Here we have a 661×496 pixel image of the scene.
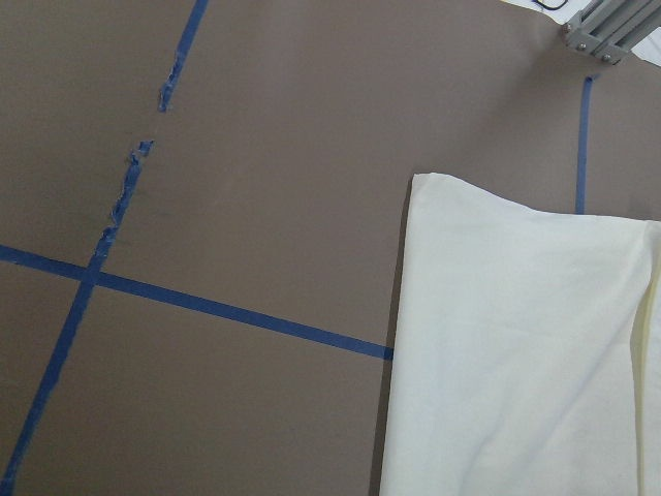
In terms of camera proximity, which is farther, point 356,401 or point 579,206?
point 579,206

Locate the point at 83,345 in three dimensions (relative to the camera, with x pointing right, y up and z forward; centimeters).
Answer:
(-16.9, -6.5, 32.7)

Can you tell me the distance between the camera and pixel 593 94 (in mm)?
517

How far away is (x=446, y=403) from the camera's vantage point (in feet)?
1.234

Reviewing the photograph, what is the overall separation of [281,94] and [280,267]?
0.510 feet

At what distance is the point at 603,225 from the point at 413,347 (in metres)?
0.243

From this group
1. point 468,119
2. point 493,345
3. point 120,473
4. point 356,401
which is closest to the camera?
point 120,473

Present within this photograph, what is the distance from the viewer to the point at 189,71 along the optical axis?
0.404 metres

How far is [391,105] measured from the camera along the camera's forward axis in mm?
446

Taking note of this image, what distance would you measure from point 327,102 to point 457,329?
0.226 m

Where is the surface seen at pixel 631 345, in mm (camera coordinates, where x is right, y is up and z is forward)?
(276, -87, 439)

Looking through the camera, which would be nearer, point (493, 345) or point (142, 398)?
point (142, 398)

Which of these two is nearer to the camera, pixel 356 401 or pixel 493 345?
pixel 356 401

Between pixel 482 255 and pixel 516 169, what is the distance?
10.1 centimetres

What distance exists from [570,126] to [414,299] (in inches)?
10.44

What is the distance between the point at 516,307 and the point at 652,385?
145 mm

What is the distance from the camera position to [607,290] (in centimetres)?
45.1

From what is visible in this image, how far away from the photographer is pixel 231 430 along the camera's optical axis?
336 mm

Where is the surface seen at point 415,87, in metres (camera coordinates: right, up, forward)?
(0.081, 0.156, 0.459)

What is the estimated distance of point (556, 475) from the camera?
383mm

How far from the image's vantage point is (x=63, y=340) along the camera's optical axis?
32.6 cm

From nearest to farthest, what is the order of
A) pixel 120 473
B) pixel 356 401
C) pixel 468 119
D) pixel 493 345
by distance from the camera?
pixel 120 473
pixel 356 401
pixel 493 345
pixel 468 119

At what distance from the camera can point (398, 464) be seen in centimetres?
35.2
